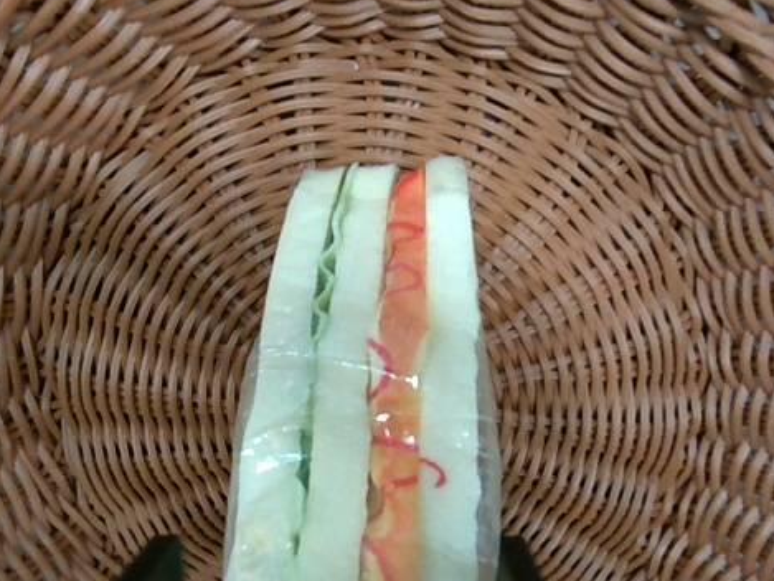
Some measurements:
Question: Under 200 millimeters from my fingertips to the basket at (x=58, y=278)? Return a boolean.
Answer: True

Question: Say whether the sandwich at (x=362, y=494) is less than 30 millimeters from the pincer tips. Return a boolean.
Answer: False

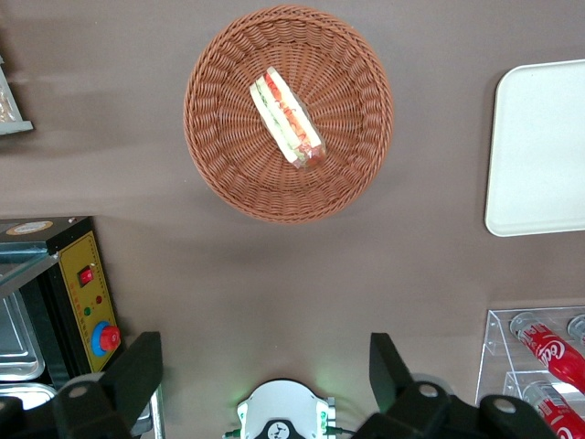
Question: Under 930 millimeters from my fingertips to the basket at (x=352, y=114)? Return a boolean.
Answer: True

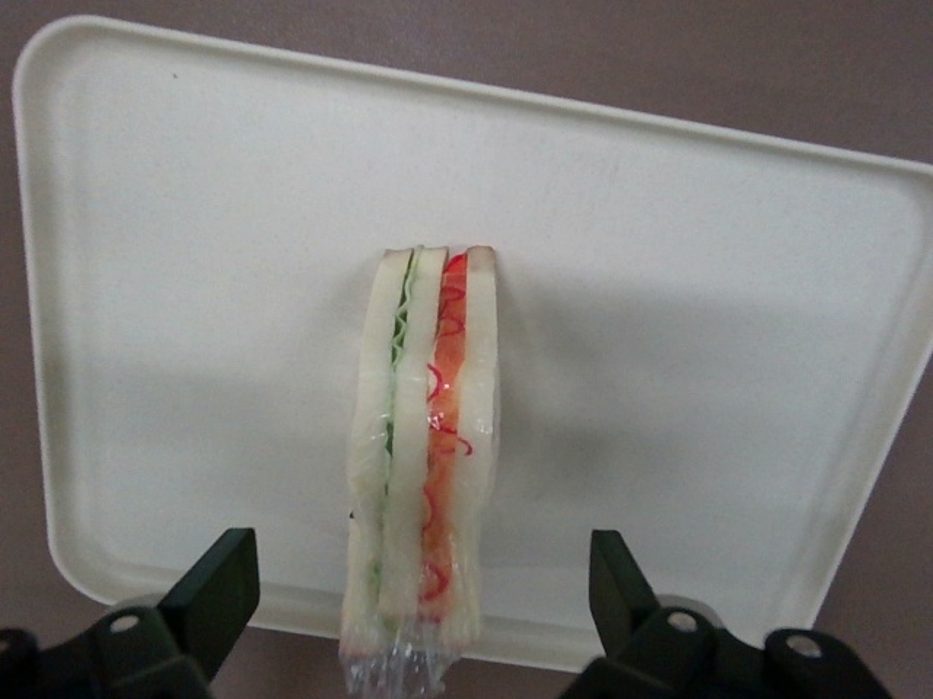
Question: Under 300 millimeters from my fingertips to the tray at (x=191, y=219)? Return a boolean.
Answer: True

